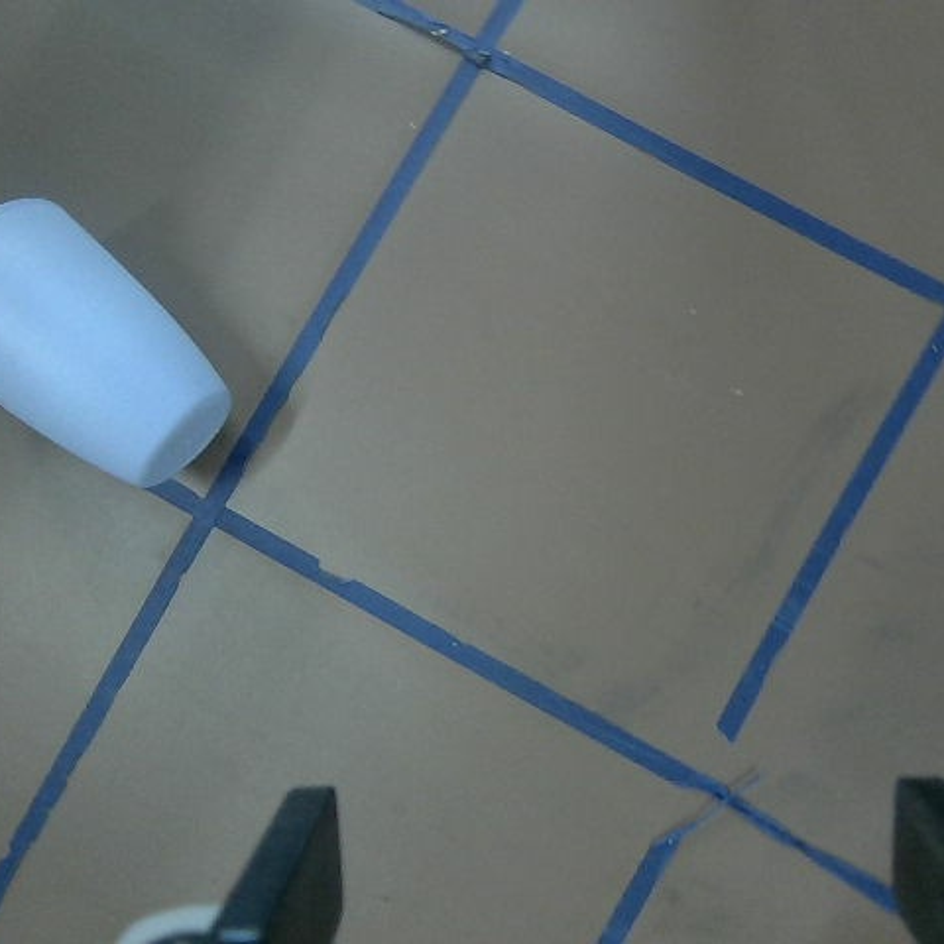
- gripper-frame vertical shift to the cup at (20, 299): Up: 104 millimeters.
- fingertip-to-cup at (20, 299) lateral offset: Left: 208 millimeters.
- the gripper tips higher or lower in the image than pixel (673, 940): Higher.
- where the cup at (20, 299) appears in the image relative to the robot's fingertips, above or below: Above.
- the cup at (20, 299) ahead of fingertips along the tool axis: 187 millimeters.
